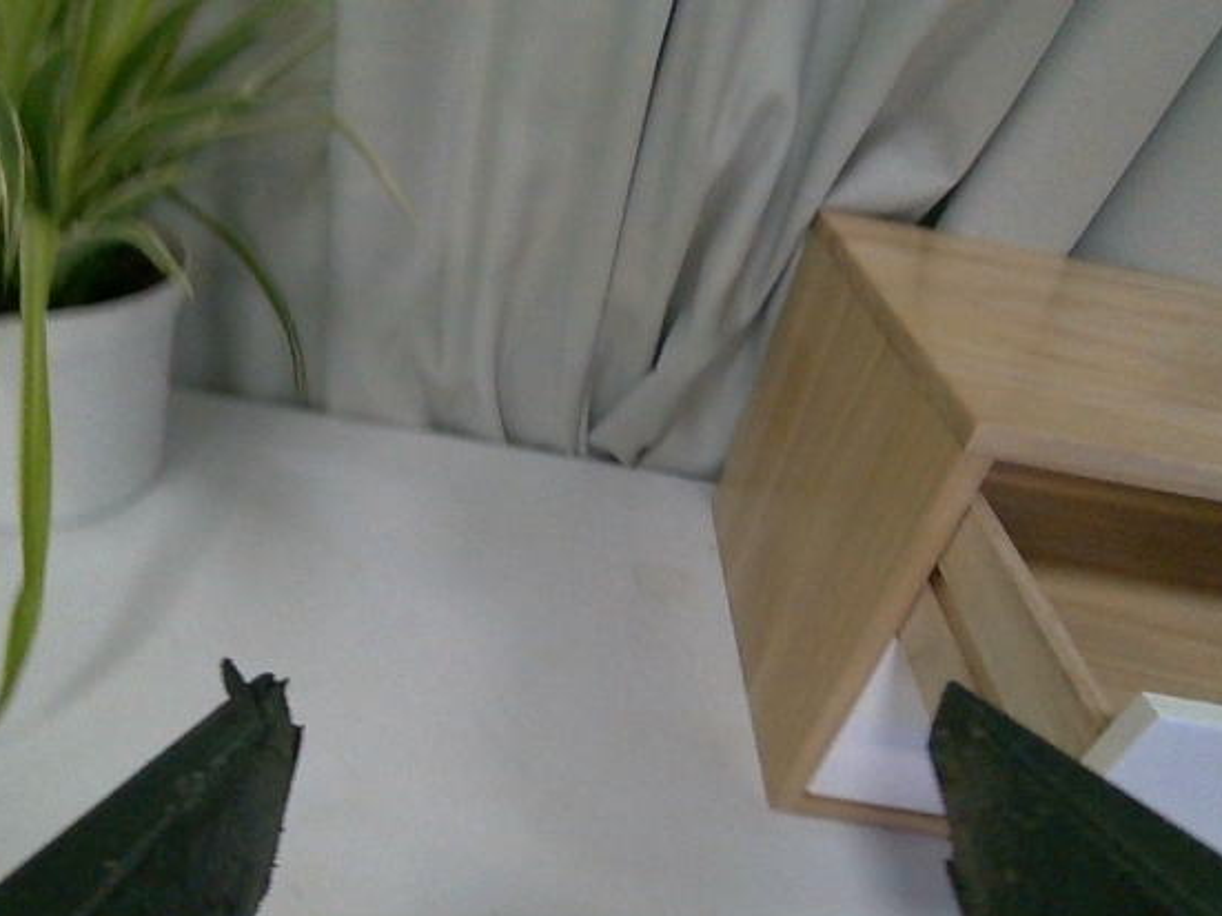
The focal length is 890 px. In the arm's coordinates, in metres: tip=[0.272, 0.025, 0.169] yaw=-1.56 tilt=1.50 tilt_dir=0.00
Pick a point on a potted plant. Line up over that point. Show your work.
Potted plant: pixel (1, 143)
Where the gripper would land: below the image
Offset right in the image ≈ -0.174 m
Offset up in the image ≈ 0.220 m
Image right, in the arm's axes = (cos(yaw), sin(yaw)) = (cos(-1.56), sin(-1.56)) = (0.011, -1.000)
Image up, in the arm's axes = (-sin(yaw), cos(yaw)) = (1.000, 0.011)
Move = offset right · image right + offset up · image up = -0.174 · (0.011, -1.000) + 0.220 · (1.000, 0.011) = (0.218, 0.176) m
New position = tip + move = (0.272, 0.025) + (0.218, 0.176) = (0.490, 0.201) m
Distance to move = √(0.218² + 0.176²) = 0.280 m
Lined up already (within 0.02 m)? 0.280 ≥ 0.02, so no
